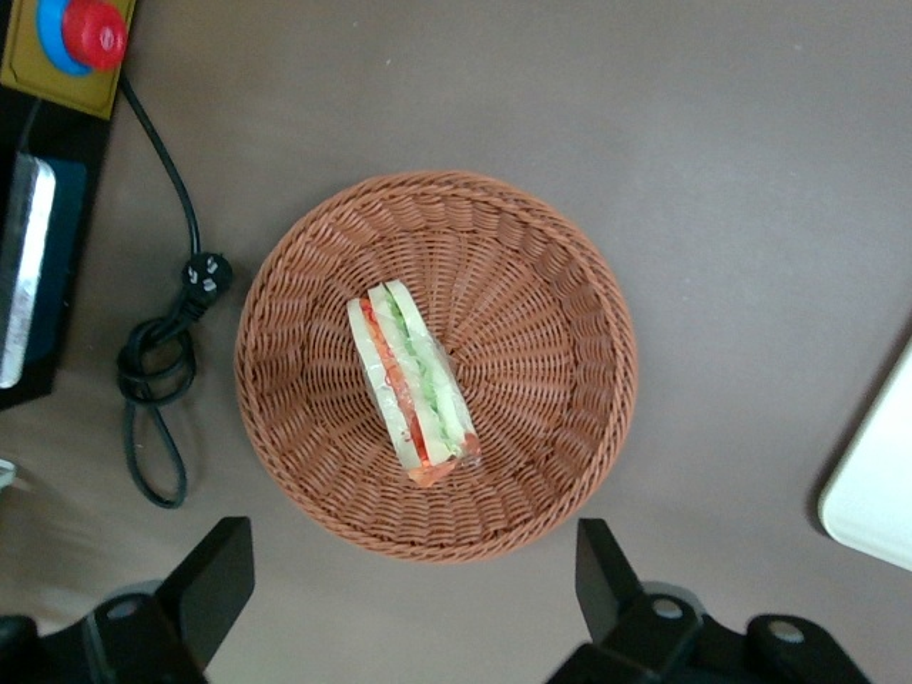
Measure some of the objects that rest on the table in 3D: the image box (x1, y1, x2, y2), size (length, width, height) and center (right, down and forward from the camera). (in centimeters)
- black power cable: [117, 74, 232, 509]; [33.8, 9.1, 3.1]; [-22.2, -2.7, 44.0] cm

